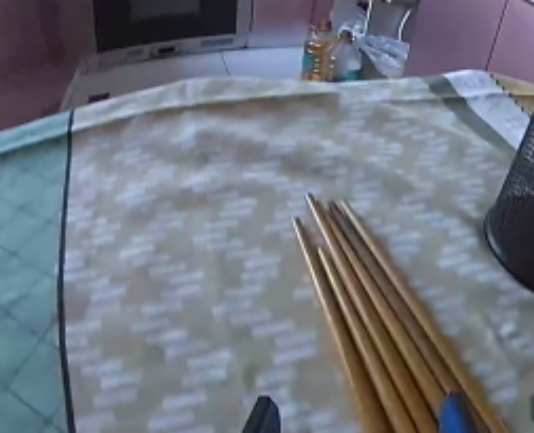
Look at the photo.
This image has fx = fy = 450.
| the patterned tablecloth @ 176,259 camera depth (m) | 0.20 |
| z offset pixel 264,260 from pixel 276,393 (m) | 0.05 |
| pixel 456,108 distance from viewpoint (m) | 0.32 |
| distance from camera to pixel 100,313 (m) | 0.17 |
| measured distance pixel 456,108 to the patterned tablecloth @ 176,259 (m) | 0.25 |
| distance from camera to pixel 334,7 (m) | 2.05 |
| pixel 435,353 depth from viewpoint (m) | 0.16 |
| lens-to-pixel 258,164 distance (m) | 0.25 |
